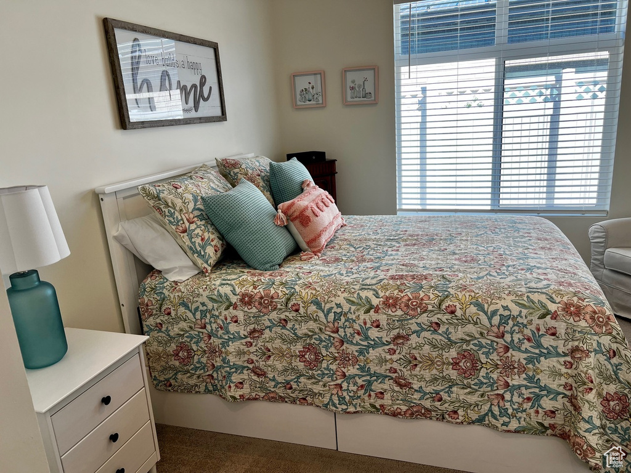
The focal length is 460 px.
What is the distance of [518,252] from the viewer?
2096mm

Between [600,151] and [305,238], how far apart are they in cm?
247

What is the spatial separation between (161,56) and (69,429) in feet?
5.97

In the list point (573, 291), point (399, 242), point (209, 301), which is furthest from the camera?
point (399, 242)

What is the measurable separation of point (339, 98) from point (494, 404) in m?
2.75

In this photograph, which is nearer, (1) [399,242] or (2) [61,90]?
(2) [61,90]

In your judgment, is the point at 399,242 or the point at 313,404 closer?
the point at 313,404

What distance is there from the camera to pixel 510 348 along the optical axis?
1591 millimetres

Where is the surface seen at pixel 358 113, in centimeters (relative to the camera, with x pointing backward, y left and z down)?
(-375, -35, -99)

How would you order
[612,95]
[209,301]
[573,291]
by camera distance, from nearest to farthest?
[573,291]
[209,301]
[612,95]

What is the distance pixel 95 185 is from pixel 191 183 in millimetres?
408

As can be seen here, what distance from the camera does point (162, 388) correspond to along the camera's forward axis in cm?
205

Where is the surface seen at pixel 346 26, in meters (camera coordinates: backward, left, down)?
(-3.61, -0.24, -1.63)

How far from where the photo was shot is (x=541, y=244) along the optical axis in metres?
2.22

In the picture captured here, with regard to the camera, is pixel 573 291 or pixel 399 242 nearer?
pixel 573 291

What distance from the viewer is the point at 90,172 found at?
1983 mm

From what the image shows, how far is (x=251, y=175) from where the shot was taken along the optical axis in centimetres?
260

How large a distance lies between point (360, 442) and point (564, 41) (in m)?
3.07

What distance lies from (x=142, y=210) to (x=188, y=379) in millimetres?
811

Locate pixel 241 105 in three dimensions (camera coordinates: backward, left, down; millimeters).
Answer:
(-3277, 519, -924)

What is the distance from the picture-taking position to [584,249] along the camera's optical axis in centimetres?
353

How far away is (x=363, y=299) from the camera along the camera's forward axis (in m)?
1.74

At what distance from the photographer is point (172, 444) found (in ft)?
6.67
